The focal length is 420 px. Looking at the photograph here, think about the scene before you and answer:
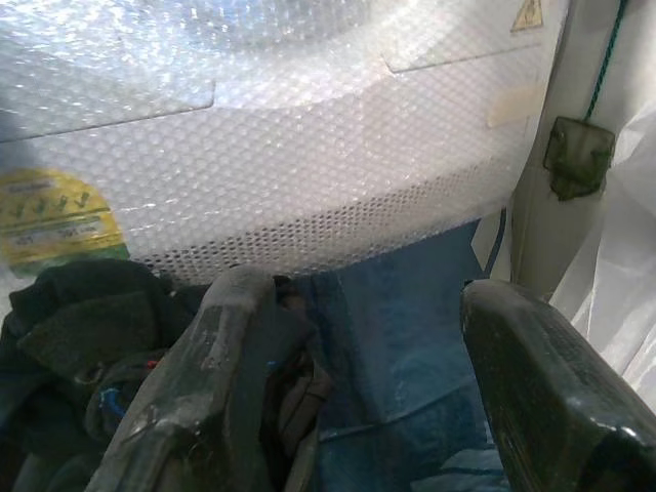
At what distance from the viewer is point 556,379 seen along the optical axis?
0.205ft

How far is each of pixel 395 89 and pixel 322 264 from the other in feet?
0.54

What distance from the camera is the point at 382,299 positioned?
435 mm

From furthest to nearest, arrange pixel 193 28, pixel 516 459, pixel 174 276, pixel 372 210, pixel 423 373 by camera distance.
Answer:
pixel 423 373 > pixel 372 210 > pixel 174 276 > pixel 193 28 > pixel 516 459

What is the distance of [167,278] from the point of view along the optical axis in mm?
330

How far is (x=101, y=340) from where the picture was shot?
24.4 cm

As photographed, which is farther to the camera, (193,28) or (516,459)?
(193,28)

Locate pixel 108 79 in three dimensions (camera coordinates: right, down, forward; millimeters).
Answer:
(-137, -104, 255)

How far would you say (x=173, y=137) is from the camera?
28.2 centimetres

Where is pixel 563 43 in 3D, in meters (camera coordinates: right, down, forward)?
(0.313, -0.275, 0.553)

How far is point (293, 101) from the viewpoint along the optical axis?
305 mm

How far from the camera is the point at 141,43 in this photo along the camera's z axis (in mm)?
256

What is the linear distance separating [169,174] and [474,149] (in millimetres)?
289

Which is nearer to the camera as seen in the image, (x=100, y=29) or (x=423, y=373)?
(x=100, y=29)

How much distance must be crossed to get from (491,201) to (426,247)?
0.10 metres

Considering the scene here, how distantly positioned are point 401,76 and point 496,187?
0.631 feet

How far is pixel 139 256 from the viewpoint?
314 millimetres

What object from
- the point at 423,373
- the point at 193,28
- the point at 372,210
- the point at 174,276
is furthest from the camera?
the point at 423,373

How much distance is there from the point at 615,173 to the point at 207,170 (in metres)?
0.46

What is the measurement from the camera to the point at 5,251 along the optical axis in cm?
28.2

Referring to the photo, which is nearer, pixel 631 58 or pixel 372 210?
pixel 372 210

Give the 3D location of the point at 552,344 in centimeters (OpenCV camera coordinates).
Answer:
(3.6, 1.6, 6.7)

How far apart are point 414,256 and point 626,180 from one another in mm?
262
